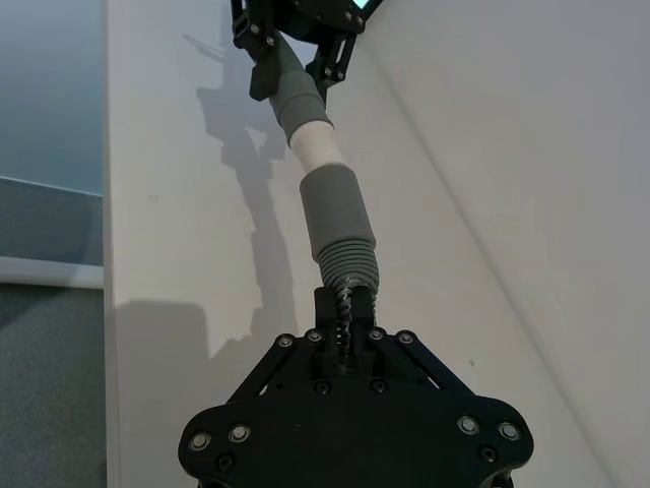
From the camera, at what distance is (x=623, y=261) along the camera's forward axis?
50.8 centimetres

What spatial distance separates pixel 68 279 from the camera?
42.13 inches

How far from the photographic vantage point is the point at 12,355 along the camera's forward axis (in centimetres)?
91.8

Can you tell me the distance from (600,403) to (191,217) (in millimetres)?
559

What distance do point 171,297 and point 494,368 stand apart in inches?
15.16

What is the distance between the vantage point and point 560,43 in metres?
0.59

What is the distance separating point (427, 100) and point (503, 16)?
0.18 meters

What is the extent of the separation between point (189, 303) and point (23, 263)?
3.376 feet

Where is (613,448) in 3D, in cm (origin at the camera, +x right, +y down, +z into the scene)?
(36.6, 26.1, 50.4)

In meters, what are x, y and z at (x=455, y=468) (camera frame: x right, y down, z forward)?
(0.031, 0.054, 0.096)

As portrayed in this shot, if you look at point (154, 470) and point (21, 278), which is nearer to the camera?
point (154, 470)

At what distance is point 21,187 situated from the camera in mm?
1141

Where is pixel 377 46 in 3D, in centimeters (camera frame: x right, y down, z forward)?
(11.7, -46.0, 92.4)

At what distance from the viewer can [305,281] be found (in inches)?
12.97

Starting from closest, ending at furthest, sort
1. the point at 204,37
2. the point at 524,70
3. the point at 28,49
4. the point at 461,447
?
the point at 461,447
the point at 204,37
the point at 524,70
the point at 28,49

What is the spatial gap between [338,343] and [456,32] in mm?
780

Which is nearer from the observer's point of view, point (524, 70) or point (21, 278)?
point (524, 70)

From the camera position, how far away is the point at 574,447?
483 mm

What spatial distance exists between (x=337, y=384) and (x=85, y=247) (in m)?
1.26

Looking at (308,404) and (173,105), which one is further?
(173,105)

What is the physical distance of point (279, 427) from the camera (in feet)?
0.35

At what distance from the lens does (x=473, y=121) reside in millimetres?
699

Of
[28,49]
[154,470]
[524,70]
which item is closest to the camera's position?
[154,470]
